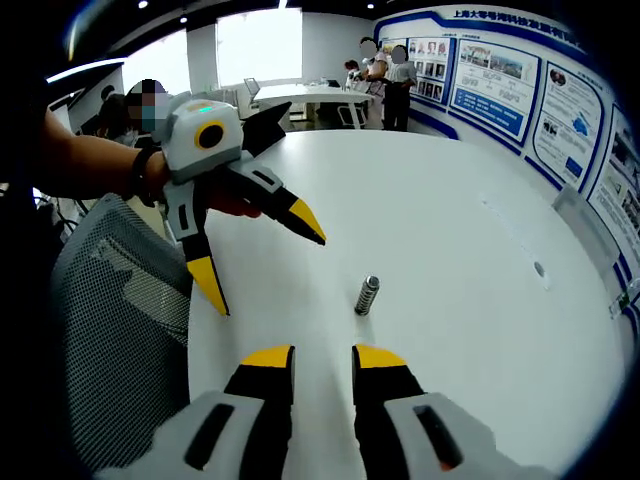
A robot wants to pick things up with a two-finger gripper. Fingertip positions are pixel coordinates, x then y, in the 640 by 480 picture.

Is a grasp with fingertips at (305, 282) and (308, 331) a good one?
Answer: No

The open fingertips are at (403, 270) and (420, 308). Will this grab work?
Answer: No

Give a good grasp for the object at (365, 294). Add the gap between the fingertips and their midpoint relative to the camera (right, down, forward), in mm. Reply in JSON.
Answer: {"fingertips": [[337, 296], [392, 297]], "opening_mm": 56, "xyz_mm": [41, 49, 199]}

